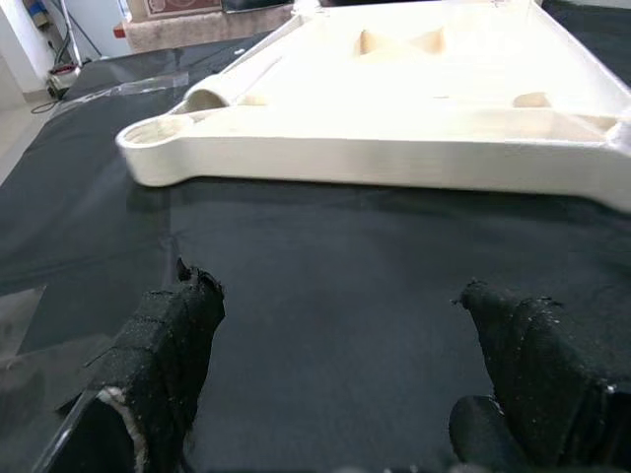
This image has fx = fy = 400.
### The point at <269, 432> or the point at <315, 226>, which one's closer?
Comparing how far the point at <315, 226> and the point at <269, 432> are from the camera, the nearer is the point at <269, 432>.

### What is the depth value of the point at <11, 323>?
The point at <11, 323> sits 8.3 inches from the camera.

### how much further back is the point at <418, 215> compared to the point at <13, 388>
The distance from the camera to the point at <418, 215> exceeds that to the point at <13, 388> by 2.6 inches.

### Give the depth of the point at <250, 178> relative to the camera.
The point at <250, 178> is at a depth of 11.9 inches.

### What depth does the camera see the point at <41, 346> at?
The camera sees the point at <41, 346> at a depth of 7.7 inches.

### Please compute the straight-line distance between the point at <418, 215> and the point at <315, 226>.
Measured point to point, the point at <418, 215> and the point at <315, 226> are 2.5 inches apart.

